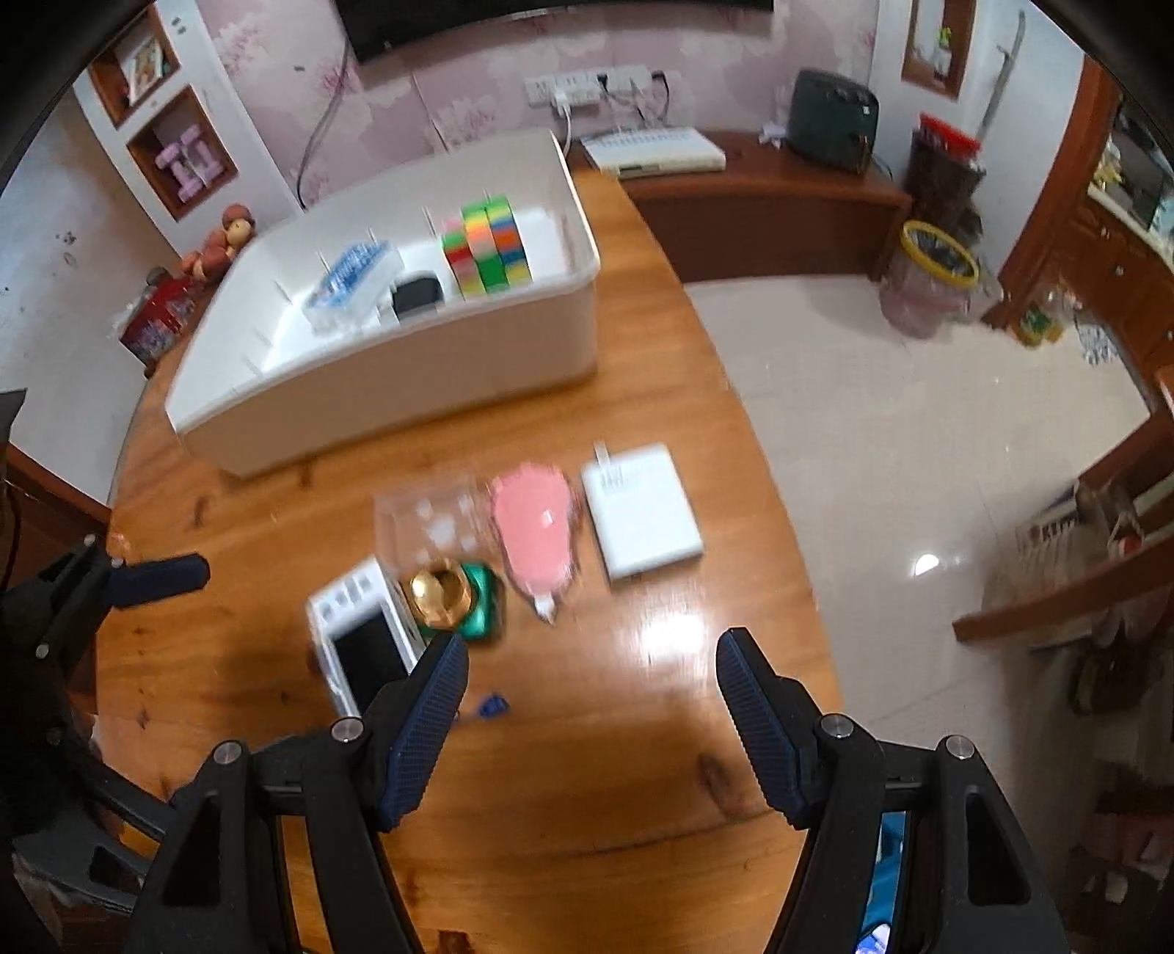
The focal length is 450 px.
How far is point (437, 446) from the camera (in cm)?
25.7
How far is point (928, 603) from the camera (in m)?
0.769
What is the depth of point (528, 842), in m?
0.173
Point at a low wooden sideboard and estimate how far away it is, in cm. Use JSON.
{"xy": [748, 198], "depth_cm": 84.4}
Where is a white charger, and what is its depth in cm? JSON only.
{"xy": [643, 510], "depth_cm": 20.0}
